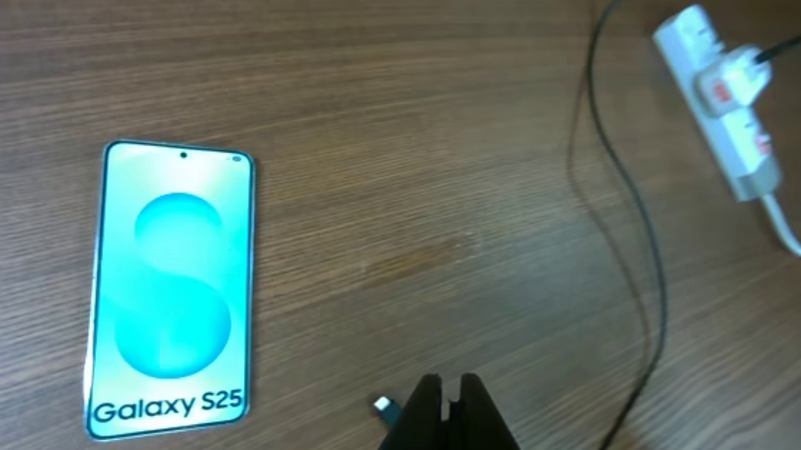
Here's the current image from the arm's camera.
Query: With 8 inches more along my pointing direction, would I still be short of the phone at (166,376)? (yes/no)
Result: no
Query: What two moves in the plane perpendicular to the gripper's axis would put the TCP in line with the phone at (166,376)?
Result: Move the gripper 5.7 inches left and 3.7 inches down.
